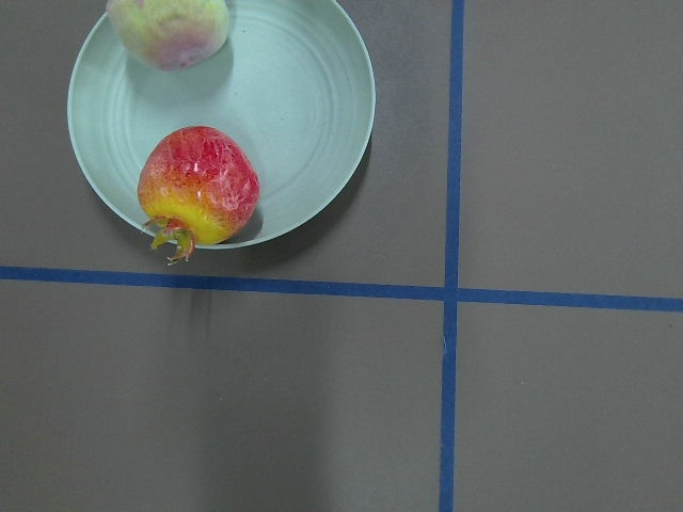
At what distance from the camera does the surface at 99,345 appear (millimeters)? Its depth is about 372 mm.
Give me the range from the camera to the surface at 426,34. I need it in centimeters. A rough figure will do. Approximately 40 cm.
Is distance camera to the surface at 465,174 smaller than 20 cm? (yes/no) no
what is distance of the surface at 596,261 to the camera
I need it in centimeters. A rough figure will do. It's about 37 cm away.
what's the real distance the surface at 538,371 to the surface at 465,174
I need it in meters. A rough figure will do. roughly 0.16 m
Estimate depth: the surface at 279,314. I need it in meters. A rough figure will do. Its depth is about 0.37 m.
